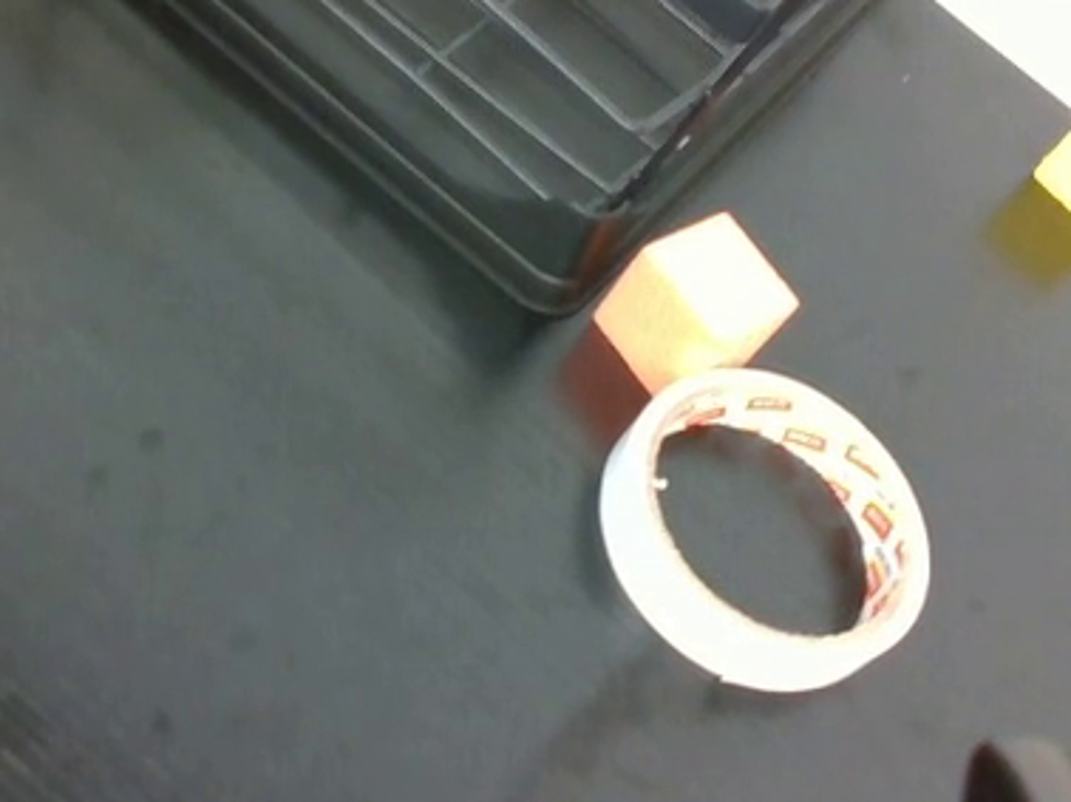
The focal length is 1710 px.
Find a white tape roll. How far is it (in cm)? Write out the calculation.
Pixel: (752, 653)
Edges: (643, 411), (882, 649)
Size in pixels = sqrt((882 - 643)^2 + (649 - 411)^2) = 337 px
Actual size: about 9.3 cm
Depth = focal length * actual size / size in pixels = 1710 * 9.3 / 337 = 47.2 cm
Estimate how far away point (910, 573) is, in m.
0.497
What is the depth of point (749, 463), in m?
0.517
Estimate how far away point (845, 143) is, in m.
0.609
